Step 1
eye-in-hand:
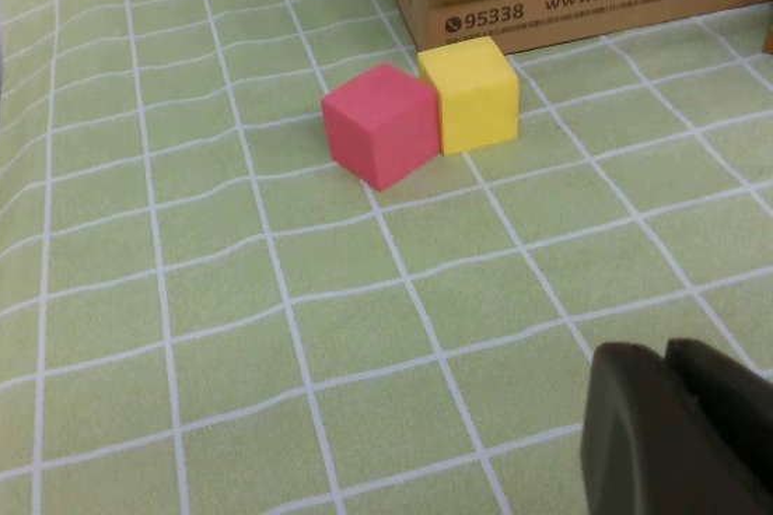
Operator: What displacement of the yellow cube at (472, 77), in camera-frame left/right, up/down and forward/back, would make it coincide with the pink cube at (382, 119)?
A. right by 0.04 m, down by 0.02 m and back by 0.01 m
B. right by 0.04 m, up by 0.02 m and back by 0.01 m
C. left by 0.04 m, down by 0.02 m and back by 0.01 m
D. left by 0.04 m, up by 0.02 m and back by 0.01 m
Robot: C
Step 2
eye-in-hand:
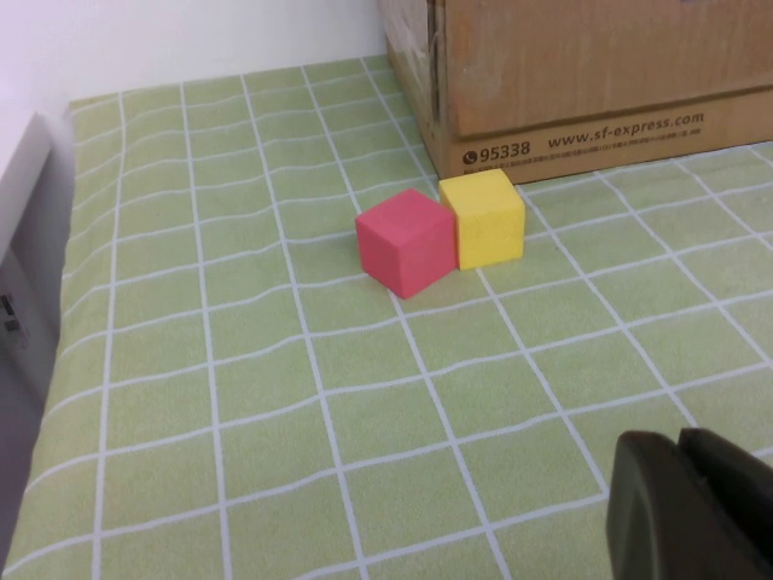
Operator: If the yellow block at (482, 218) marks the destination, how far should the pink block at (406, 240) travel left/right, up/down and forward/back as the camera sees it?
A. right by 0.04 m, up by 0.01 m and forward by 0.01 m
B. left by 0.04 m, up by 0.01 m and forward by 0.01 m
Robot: A
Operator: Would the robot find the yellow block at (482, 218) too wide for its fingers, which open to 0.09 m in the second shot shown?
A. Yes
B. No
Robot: B
